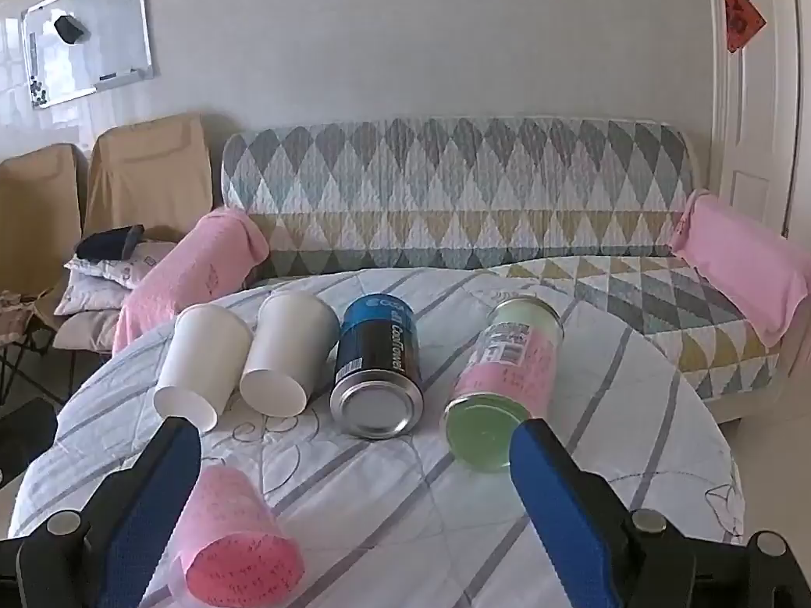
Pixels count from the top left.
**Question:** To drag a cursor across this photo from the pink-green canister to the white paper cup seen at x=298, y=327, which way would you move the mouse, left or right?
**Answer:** left

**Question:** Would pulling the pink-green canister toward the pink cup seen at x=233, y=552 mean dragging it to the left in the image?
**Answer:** yes

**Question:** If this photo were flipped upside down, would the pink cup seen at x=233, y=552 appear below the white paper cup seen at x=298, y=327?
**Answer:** no

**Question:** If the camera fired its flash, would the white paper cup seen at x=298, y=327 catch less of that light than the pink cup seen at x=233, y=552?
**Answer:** yes

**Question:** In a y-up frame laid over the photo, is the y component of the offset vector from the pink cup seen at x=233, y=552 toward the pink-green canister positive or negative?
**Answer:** positive

